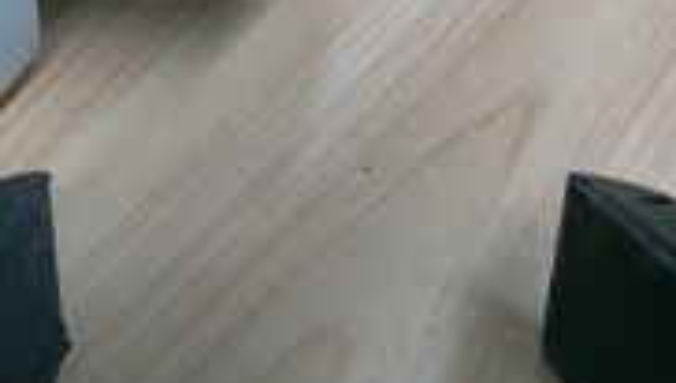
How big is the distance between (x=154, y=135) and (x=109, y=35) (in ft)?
0.07

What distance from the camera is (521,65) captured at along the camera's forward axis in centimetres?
13.1

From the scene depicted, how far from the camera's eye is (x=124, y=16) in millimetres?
128

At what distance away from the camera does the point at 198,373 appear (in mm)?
100

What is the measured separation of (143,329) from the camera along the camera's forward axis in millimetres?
102

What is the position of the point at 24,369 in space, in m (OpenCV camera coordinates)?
(-0.033, 0.019, 0.081)

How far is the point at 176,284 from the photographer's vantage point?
0.11 m

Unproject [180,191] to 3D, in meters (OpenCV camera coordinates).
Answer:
(-0.023, 0.000, 0.113)

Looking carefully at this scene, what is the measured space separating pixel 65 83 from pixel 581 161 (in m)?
0.08

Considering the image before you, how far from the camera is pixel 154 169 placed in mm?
115

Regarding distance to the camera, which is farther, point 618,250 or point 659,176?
point 659,176

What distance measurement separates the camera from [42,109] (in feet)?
0.39

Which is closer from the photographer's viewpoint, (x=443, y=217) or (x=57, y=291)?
(x=57, y=291)

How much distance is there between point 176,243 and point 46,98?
0.104ft

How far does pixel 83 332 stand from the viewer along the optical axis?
0.10m

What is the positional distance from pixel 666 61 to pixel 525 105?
2.5 centimetres

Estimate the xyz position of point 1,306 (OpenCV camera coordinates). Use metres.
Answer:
(-0.033, 0.011, 0.076)

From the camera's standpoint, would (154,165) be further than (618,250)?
Yes

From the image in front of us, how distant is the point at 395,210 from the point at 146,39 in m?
0.05

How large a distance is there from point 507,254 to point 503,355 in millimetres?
15

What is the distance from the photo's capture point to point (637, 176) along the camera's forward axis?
4.82 inches
